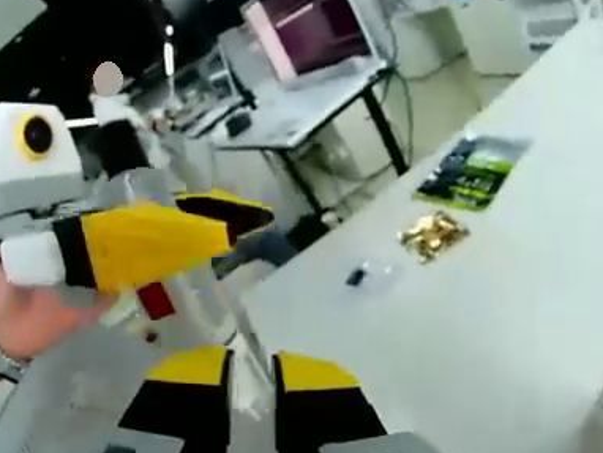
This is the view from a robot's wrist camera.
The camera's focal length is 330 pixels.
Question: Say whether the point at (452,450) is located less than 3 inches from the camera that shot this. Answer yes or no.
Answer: no

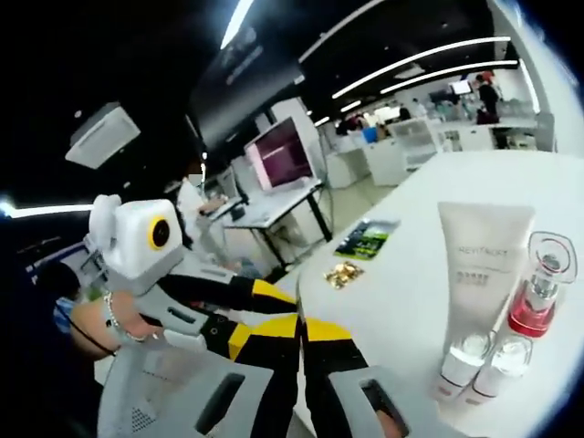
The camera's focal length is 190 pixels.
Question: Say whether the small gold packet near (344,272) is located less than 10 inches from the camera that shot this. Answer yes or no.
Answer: no

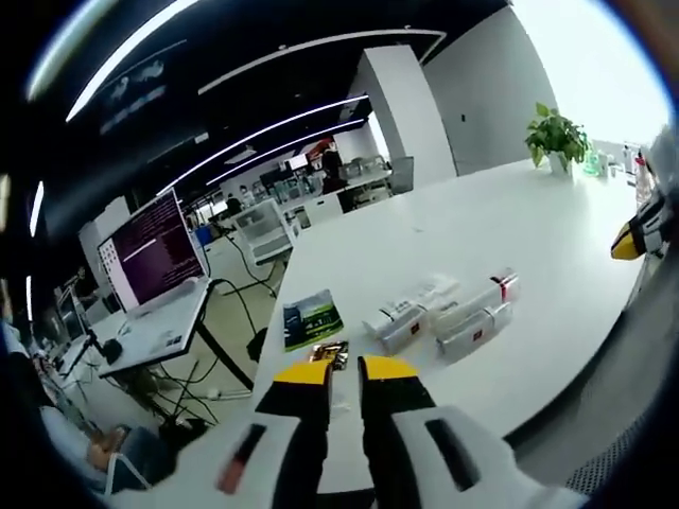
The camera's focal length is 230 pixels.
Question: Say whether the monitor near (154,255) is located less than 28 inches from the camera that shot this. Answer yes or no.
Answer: yes

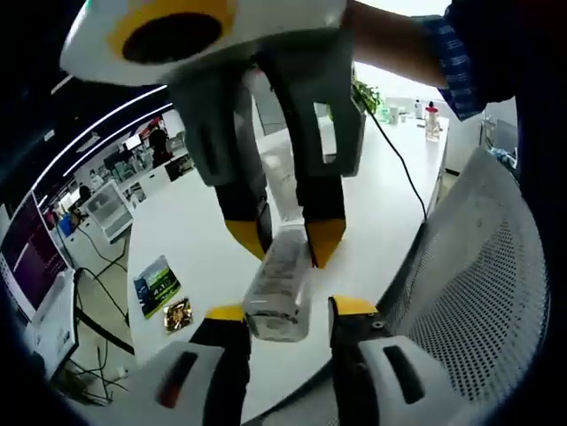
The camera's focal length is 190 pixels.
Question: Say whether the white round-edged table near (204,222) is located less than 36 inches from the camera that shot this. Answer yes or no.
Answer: yes

